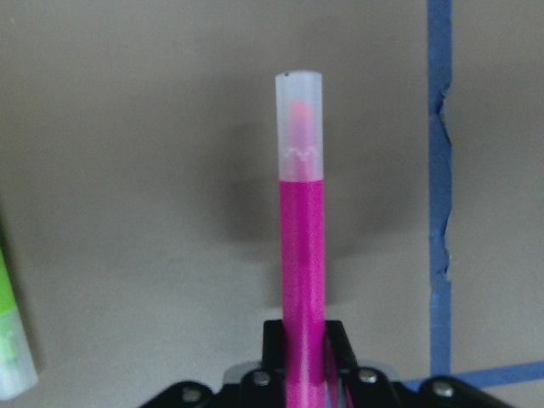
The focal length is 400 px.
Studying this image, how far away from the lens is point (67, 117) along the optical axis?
0.504 feet

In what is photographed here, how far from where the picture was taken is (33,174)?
0.16m

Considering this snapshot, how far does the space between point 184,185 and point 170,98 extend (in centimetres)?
3.5

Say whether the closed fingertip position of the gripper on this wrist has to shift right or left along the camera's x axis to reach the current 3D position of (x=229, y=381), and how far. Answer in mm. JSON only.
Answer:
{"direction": "left", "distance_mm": 30}

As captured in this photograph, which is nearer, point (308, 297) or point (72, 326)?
point (308, 297)

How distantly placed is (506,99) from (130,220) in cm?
16.2

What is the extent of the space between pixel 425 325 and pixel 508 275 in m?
0.04

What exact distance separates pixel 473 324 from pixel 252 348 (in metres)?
0.10

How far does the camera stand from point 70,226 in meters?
0.16

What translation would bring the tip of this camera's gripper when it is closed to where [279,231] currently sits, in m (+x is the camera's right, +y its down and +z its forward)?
(-0.009, -0.046, 0.006)

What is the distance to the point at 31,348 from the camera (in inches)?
6.68

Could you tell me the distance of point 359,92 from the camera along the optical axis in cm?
15.8

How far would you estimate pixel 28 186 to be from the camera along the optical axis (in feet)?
0.52

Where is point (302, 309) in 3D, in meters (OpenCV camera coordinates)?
(0.010, 0.037, 0.139)

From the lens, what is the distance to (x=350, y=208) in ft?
0.55

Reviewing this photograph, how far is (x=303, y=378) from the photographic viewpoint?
141 mm

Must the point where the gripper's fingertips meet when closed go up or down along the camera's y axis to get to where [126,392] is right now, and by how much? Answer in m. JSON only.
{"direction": "down", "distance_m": 0.026}

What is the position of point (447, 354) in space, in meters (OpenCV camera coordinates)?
(0.080, 0.069, 0.182)

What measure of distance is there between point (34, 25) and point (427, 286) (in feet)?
0.63

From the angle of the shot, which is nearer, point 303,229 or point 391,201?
point 303,229

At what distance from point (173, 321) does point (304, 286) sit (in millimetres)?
67

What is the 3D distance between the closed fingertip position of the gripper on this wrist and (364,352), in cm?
3.6

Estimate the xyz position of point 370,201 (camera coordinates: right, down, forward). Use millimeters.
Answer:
(40, -1, 166)

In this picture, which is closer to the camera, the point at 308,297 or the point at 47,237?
the point at 308,297

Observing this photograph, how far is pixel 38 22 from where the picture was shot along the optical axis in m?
0.15
